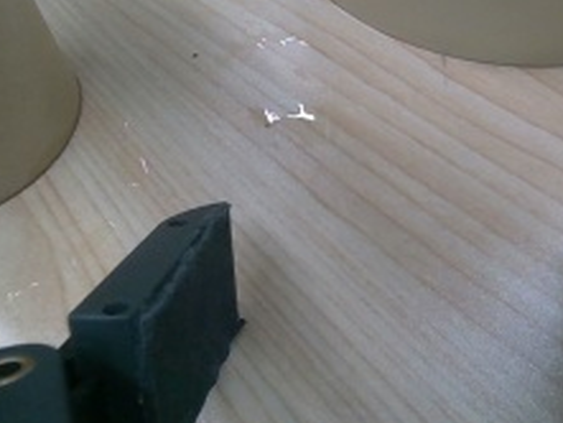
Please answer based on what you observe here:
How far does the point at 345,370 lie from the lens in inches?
3.95

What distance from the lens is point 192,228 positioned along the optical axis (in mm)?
84

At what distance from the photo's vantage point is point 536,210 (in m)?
0.108

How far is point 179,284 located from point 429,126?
0.241ft

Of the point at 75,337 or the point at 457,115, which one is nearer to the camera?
the point at 75,337

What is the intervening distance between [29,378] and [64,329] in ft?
0.174

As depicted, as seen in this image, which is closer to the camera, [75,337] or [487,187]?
[75,337]

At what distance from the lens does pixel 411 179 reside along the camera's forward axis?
11.6cm

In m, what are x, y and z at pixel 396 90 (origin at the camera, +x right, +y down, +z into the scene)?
(0.027, -0.029, 0.128)

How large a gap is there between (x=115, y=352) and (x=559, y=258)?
0.269 feet

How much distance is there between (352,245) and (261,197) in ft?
0.074

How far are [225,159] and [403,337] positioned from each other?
0.055 metres

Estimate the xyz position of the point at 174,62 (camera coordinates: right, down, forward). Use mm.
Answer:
(-26, -37, 142)

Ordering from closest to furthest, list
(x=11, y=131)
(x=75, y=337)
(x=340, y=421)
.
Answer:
(x=75, y=337)
(x=340, y=421)
(x=11, y=131)

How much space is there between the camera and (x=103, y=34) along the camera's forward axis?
15.0 cm

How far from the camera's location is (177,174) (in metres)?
0.126

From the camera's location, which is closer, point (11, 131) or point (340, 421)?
point (340, 421)

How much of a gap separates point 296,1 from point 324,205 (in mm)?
63

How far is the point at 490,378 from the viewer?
0.312 ft

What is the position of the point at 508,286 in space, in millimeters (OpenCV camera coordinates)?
(44, 15, 102)

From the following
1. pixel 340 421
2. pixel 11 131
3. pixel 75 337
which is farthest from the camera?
pixel 11 131

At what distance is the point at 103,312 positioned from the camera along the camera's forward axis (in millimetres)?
66

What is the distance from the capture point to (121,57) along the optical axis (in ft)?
0.477
